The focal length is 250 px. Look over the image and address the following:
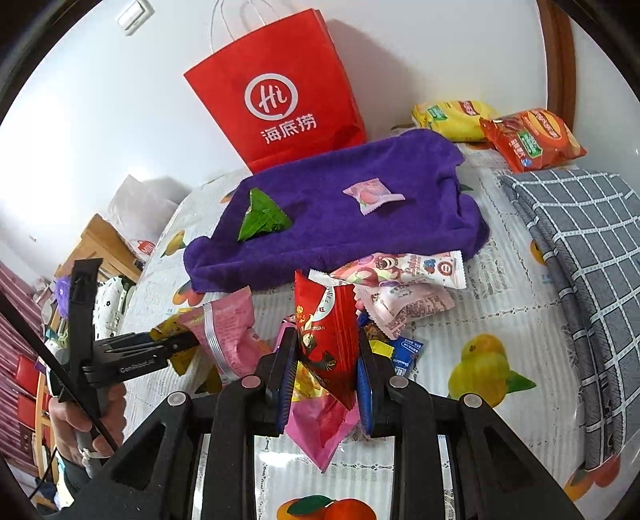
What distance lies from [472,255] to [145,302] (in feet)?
1.712

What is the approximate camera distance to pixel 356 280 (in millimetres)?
211

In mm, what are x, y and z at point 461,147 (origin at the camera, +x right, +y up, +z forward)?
(228, 208, 326)

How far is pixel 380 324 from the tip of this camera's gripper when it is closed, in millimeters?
75

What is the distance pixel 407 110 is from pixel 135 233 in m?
0.737

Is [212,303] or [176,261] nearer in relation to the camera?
[212,303]

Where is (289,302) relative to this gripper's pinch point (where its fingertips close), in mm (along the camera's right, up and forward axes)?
(-39, 4, 131)

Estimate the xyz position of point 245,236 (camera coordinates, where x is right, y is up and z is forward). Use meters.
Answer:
(-0.111, 0.050, 0.332)

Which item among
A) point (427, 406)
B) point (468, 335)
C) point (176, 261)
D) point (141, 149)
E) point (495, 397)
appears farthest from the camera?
point (141, 149)

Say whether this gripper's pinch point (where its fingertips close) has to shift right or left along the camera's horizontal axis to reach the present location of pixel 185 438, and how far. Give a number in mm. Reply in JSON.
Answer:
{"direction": "left", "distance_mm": 41}

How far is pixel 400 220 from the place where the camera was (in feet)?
0.879

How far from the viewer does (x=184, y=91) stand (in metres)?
0.362

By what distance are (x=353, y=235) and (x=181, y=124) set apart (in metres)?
0.507

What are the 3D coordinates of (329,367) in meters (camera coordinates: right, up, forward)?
(0.002, -0.039, 0.094)

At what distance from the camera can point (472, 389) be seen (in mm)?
150

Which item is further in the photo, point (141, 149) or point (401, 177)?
point (141, 149)

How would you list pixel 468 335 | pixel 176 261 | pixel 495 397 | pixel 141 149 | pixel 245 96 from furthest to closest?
pixel 141 149
pixel 176 261
pixel 245 96
pixel 468 335
pixel 495 397

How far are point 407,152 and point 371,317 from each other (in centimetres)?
25.2

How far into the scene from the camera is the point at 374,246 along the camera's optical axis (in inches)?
8.68

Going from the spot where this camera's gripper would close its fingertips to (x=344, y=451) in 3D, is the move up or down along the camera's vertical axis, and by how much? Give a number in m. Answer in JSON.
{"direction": "down", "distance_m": 0.104}

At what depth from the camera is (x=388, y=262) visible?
0.669ft

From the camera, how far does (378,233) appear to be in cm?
26.8

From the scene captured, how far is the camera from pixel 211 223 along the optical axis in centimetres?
43.5

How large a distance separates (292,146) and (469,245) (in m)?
0.327

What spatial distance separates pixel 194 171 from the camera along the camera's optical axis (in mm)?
554

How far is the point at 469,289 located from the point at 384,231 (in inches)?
4.49
